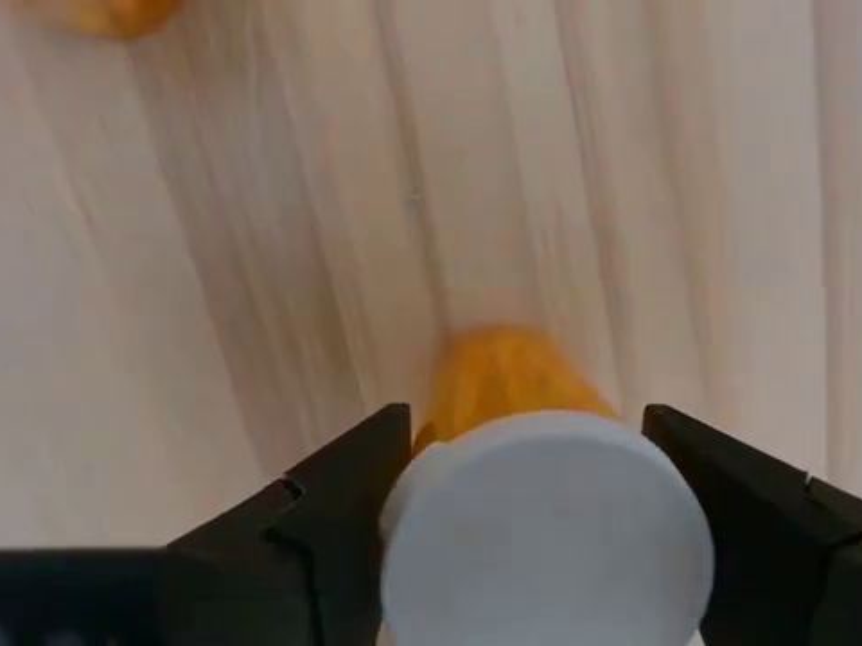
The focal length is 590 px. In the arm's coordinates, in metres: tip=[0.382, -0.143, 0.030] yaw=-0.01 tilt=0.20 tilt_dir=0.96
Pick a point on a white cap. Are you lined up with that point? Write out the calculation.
White cap: at (545, 528)
Spot straight below the gripper: (536, 426)
Offset right in the image ~ -0.005 m
Offset up in the image ~ -0.002 m
Image right, in the arm's axes = (cos(yaw), sin(yaw)) = (cos(-0.01), sin(-0.01)) = (1.000, -0.010)
Image up, in the arm's axes = (-sin(yaw), cos(yaw)) = (0.010, 1.000)
Move = offset right * image right + offset up * image up = -0.005 * (1.000, -0.010) + (-0.002) * (0.010, 1.000) = (-0.005, -0.002) m
Target = tip + move = (0.382, -0.143) + (-0.005, -0.002) = (0.377, -0.145) m
Length of the move = sqrt((-0.005)**2 + (-0.002)**2) = 0.005 m
Lined up (within 0.02 m)? 0.005 < 0.02, so yes
